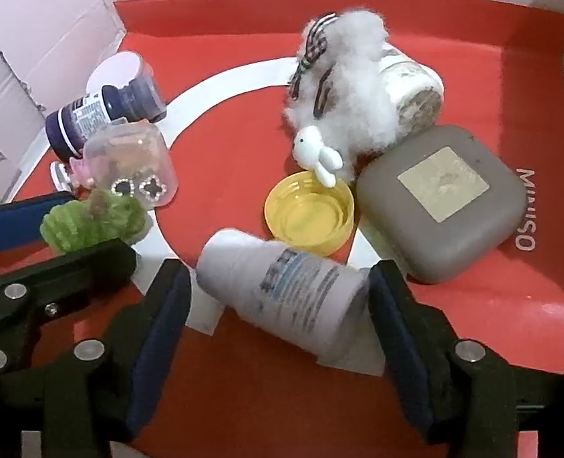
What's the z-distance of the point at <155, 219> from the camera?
about 16.1 cm
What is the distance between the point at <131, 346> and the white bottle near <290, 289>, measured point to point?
about 4.1 cm
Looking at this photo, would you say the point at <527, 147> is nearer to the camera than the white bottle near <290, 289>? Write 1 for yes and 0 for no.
0
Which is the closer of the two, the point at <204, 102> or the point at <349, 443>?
the point at <349, 443>
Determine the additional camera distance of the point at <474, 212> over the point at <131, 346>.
about 3.2 cm
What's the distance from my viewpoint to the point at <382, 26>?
about 11.7 cm
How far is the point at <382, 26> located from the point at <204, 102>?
about 10.1 cm
